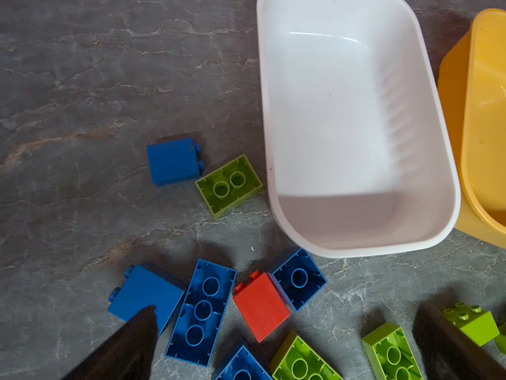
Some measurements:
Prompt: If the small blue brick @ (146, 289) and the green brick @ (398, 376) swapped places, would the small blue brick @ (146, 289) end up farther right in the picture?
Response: yes

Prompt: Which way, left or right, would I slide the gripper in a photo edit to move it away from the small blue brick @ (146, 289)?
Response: right

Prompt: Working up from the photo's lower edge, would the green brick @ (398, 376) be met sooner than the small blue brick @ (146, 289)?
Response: yes

